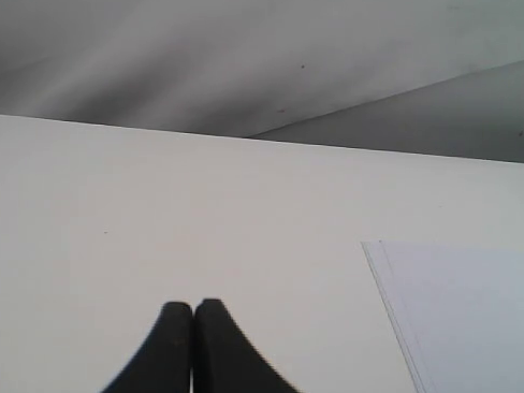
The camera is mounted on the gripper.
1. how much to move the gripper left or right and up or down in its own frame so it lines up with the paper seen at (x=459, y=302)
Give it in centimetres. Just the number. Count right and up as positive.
[21.3, -13.9]
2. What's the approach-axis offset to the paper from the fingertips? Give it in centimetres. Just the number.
27.3
